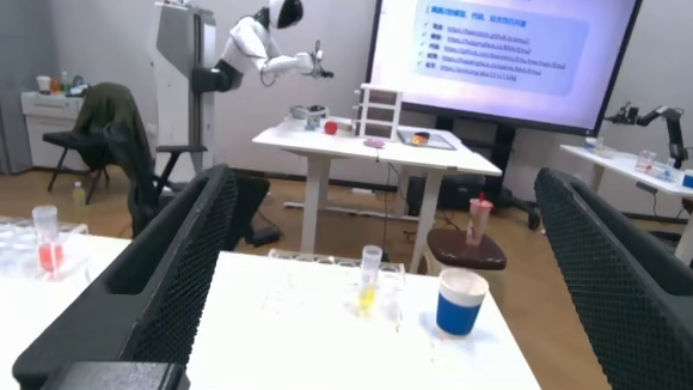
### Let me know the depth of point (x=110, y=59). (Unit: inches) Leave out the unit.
131.0

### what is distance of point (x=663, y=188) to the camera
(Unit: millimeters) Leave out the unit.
1902

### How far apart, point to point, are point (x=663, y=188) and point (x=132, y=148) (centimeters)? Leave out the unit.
239.1

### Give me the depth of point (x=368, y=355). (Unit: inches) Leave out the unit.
22.2

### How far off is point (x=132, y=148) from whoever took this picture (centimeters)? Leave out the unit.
126.5

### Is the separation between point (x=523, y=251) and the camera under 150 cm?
no

